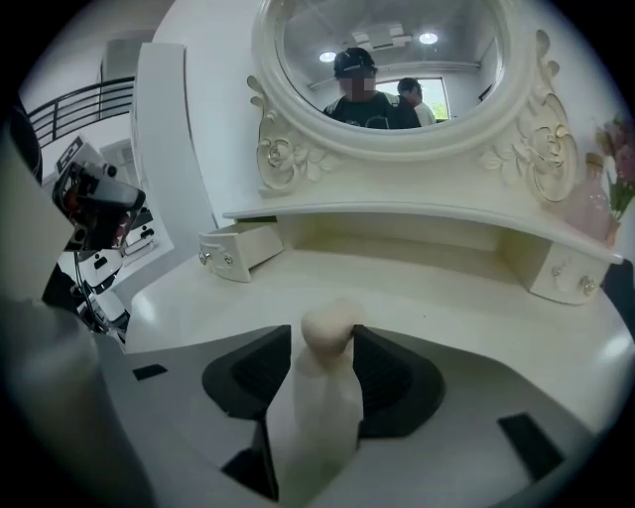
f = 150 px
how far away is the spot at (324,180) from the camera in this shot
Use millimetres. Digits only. 283
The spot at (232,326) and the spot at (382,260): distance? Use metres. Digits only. 0.217
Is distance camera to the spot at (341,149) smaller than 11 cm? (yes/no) no
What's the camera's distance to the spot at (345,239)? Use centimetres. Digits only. 29.5
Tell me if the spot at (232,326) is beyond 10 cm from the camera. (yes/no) yes
